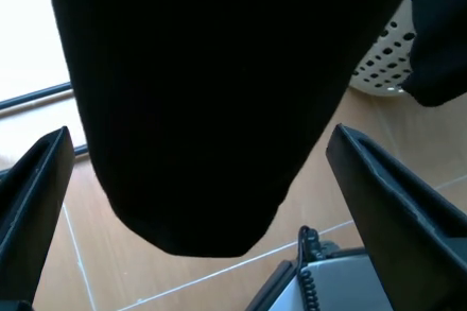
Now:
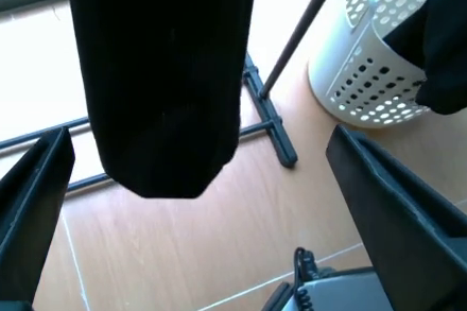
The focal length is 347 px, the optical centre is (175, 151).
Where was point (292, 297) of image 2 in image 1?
[294, 278]
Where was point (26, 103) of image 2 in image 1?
[14, 63]
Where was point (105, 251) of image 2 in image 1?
[102, 221]
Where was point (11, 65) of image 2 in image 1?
out of view
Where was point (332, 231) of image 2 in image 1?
[336, 205]
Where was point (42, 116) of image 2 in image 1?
[33, 77]
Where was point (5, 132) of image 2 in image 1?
out of view
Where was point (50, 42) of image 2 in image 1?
out of view
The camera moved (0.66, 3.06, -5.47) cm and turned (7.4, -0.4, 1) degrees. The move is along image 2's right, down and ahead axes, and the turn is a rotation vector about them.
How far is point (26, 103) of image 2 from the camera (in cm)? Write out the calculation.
In image 1: (14, 63)
Lens distortion: small
Without the rotation = (14, 63) rotated by (-7.4, 0.4, -1) degrees = (20, 112)
Disparity in y = 112 - 103 = 9 px, too small to triangulate
Depth ≈ 101.2 cm
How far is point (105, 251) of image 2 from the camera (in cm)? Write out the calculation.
In image 1: (102, 221)
Lens distortion: small
Without the rotation = (102, 221) rotated by (-7.4, 0.4, -1) degrees = (104, 270)
Disparity in y = 270 - 251 = 19 px
Pixels from centre = 270 - 151 = 119 px
Depth = (focal length × move down - pixels from centre × move ahead) / disparity = (347 × 3.06 - 119 × (-5.47)) / 19 = (1061.82 - (-650.93)) / 19 = 1712.75 / 19 = 90.1 cm
